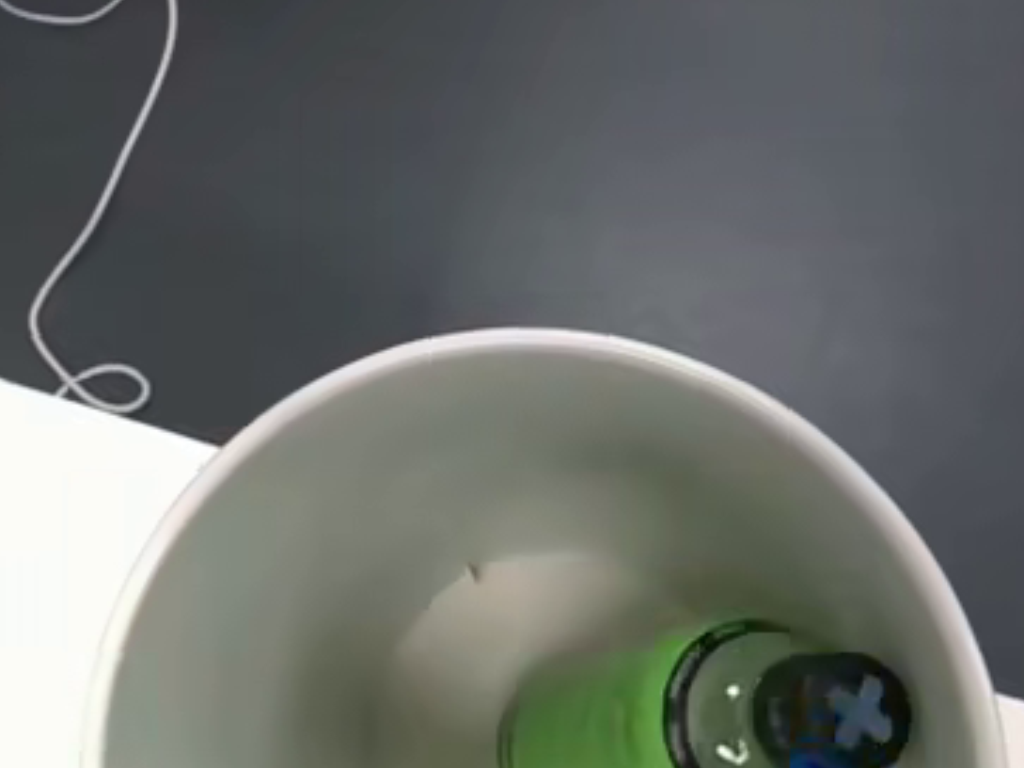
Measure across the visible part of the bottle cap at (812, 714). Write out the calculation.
Actual span ≈ 3.5 cm
Edge pixels: (754, 714), (909, 714)
Span in the image = 909 − 754 = 155 px
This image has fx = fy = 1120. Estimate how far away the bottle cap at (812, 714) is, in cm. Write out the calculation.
Distance from the camera = focal length × actual span ÷ span in the image = 1120 × 3.5 ÷ 155 = 25.3 cm
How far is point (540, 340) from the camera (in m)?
0.266
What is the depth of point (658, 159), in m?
1.263
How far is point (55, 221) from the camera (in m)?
1.412
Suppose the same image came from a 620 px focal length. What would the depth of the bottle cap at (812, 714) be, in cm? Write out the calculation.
Distance from the camera = focal length × actual span ÷ span in the image = 620 × 3.5 ÷ 155 = 14.0 cm
